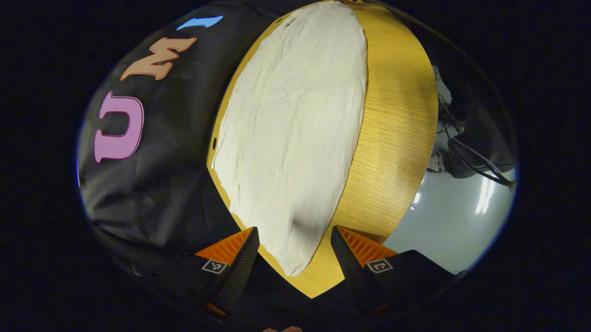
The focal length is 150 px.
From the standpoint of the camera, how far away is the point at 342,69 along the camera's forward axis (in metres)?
0.12

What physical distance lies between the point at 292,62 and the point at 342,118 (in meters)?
0.17

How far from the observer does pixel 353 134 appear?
12.2 centimetres

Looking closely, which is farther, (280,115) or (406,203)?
(280,115)

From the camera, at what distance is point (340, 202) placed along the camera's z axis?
131mm

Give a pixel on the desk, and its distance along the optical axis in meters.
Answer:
(392,138), 0.097 meters

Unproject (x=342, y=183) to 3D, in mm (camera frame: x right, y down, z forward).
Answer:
(43, 16, 131)

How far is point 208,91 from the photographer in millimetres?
472

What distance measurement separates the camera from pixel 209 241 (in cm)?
56.2

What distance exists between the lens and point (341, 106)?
12.9 centimetres

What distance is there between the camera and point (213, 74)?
44.7cm

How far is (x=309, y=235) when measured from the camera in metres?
0.15

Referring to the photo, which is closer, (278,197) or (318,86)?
(318,86)

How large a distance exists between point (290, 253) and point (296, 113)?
0.709 ft

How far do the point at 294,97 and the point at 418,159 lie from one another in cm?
16.9

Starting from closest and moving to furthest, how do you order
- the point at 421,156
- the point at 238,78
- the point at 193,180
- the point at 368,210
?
the point at 421,156 → the point at 368,210 → the point at 238,78 → the point at 193,180

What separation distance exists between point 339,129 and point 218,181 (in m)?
0.42

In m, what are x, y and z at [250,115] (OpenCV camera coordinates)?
(-0.093, -0.124, 0.278)
